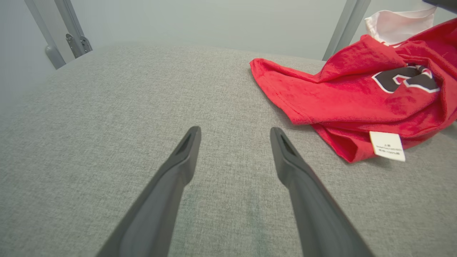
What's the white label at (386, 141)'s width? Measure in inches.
The white label at (386, 141): about 1.1in.

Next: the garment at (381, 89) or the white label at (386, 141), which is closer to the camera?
Closer: the white label

